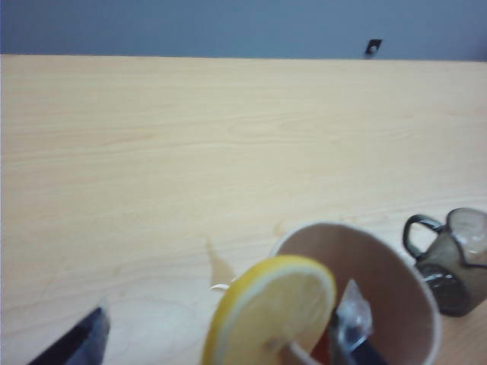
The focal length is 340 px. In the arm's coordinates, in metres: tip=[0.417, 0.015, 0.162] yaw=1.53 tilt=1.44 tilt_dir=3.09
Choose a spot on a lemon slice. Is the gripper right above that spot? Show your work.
Lemon slice: at (270, 312)
Where the gripper would land: (212, 355)
Error right in the image ≈ 0.017 m
Error up in the image ≈ 0.015 m
Image right, in the arm's axes = (cos(yaw), sin(yaw)) = (cos(1.53), sin(1.53)) = (0.041, 0.999)
Image up, in the arm's axes = (-sin(yaw), cos(yaw)) = (-0.999, 0.041)
Move = error right × image right + error up × image up = 0.017 × (0.041, 0.999) + 0.015 × (-0.999, 0.041) = (-0.014, 0.018) m
Target = tip + move = (0.417, 0.015) + (-0.014, 0.018) = (0.403, 0.033) m
Distance to move = √((-0.014)² + 0.018²) = 0.023 m
Lined up (within 0.02 m)? 0.023 ≥ 0.02, so no
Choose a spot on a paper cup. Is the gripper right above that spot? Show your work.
Paper cup: at (396, 297)
Where the gripper would land: (212, 355)
Error right in the image ≈ 0.083 m
Error up in the image ≈ 0.046 m
Image right, in the arm's axes = (cos(yaw), sin(yaw)) = (cos(1.53), sin(1.53)) = (0.041, 0.999)
Image up, in the arm's axes = (-sin(yaw), cos(yaw)) = (-0.999, 0.041)
Move = error right × image right + error up × image up = 0.083 × (0.041, 0.999) + 0.046 × (-0.999, 0.041) = (-0.043, 0.085) m
Target = tip + move = (0.417, 0.015) + (-0.043, 0.085) = (0.374, 0.100) m
Distance to move = √((-0.043)² + 0.085²) = 0.095 m
Lined up (within 0.02 m)? 0.095 ≥ 0.02, so no
